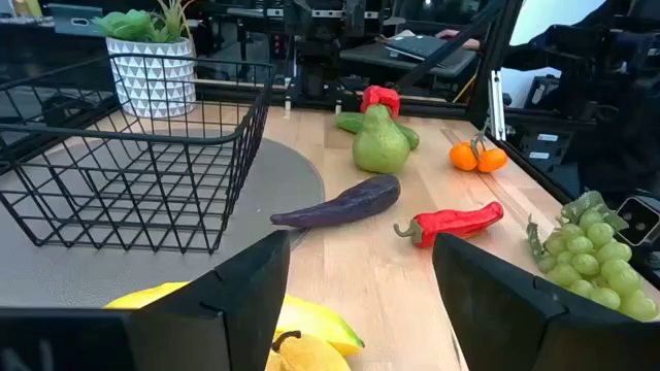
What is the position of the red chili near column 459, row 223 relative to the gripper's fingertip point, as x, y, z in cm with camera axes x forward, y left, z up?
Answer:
(25.3, -12.7, -1.8)
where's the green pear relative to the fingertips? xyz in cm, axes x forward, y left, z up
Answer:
(36.2, -5.9, 7.7)
